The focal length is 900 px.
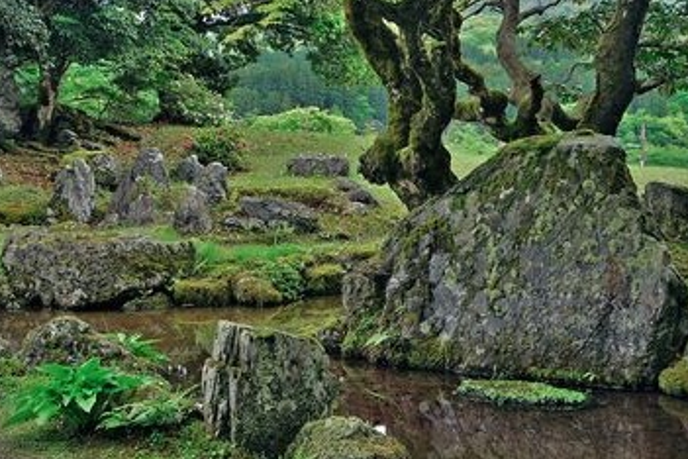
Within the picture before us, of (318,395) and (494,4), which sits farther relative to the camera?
(494,4)

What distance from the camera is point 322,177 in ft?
77.2

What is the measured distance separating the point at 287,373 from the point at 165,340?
4341mm

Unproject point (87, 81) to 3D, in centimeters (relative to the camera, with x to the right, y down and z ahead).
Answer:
(-857, -494, 2957)

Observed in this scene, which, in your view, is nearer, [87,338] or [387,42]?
[87,338]

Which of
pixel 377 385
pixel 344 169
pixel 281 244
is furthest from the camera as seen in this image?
pixel 344 169

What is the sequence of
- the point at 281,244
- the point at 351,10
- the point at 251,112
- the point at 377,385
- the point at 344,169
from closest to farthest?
1. the point at 377,385
2. the point at 351,10
3. the point at 281,244
4. the point at 344,169
5. the point at 251,112

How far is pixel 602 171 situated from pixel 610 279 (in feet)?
4.52

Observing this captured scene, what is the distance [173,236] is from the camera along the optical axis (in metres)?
15.8

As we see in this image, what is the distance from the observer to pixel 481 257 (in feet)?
35.1

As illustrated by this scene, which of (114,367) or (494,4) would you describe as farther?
(494,4)

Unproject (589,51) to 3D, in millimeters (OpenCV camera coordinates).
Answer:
(4281, -3107, 15587)

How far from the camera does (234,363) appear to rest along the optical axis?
22.6ft

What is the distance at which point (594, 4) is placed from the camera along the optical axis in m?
15.0

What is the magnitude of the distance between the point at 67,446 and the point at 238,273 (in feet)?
23.4

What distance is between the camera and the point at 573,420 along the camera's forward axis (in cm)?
867

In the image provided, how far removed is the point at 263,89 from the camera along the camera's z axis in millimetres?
53306

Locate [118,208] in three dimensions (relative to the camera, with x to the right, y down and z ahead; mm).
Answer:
(-4216, -399, 16817)

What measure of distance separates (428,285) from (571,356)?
188 centimetres

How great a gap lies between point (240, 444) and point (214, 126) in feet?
75.0

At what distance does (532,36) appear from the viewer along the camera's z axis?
15448mm

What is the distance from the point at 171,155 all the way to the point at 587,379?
18.3 metres

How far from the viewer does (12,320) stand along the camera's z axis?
11.4 meters
